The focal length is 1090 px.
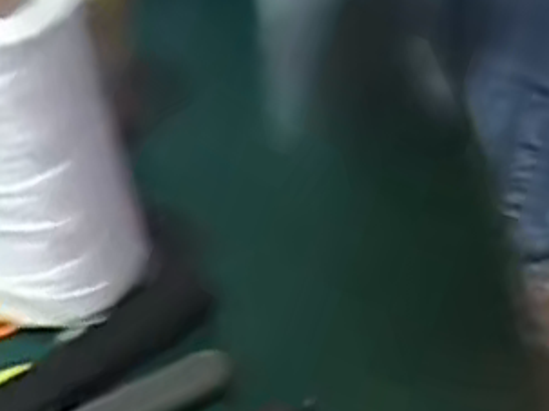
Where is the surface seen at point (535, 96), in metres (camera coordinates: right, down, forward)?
(0.234, -0.097, 1.009)

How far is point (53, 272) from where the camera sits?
0.500 metres

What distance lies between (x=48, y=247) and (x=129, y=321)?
0.065m

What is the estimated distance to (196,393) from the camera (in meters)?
0.468

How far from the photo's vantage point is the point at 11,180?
0.490 m

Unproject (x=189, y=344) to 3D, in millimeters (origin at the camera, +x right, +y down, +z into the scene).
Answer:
(-43, 70, 545)

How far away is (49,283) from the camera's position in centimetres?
50.3

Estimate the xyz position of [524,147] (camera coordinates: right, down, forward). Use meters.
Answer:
(0.235, -0.054, 1.054)

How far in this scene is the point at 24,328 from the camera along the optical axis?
0.532 meters

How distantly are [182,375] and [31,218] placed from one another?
0.103 m

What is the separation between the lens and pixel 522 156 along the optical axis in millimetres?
1064

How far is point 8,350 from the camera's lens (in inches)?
21.09

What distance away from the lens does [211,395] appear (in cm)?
46.9

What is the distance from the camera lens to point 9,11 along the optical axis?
0.471 metres
